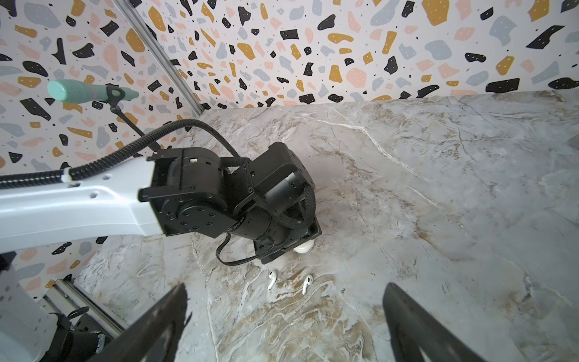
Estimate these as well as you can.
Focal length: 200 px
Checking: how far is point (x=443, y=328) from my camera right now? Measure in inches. 2.6
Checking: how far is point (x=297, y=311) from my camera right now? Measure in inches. 14.1
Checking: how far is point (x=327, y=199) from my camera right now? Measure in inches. 18.3
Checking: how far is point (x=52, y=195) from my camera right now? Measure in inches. 6.3
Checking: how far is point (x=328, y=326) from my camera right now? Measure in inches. 13.1
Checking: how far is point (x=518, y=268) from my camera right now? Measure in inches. 11.8
